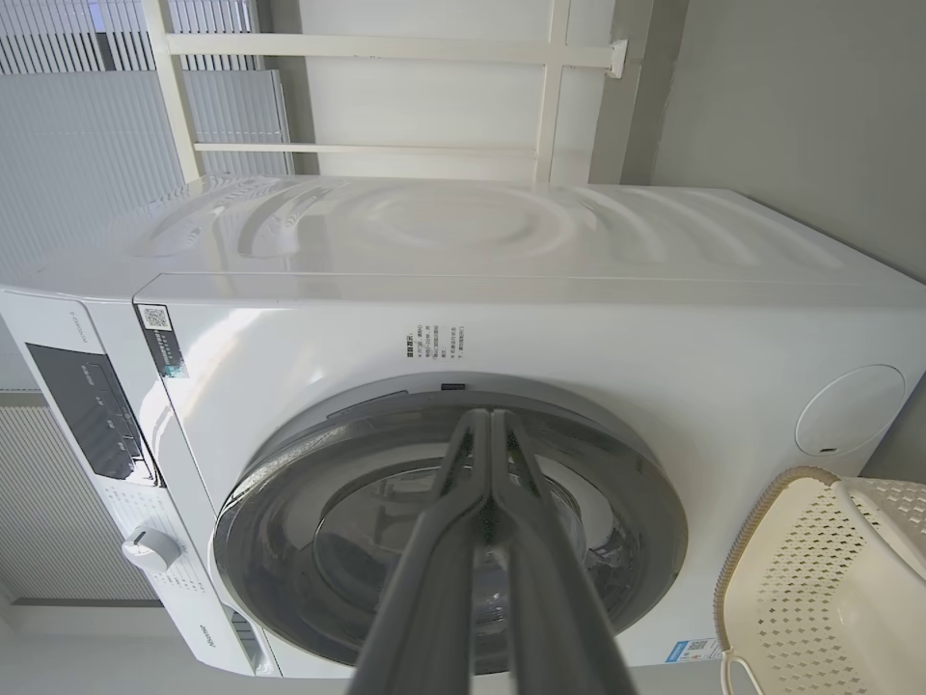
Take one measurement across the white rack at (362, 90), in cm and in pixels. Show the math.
True size ≈ 80.2 cm
Opposite edges: (161, 90), (559, 90)
Size in the image = 559 - 161 = 398 px
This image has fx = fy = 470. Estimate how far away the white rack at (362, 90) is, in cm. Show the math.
Depth = focal length · true size / size in the image = 470 · 80.2 / 398 = 94.7 cm
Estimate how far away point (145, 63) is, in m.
0.934
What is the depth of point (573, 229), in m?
0.484
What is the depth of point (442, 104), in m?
1.011
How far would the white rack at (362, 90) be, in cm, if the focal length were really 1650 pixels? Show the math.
Depth = focal length · true size / size in the image = 1650 · 80.2 / 398 = 332.5 cm
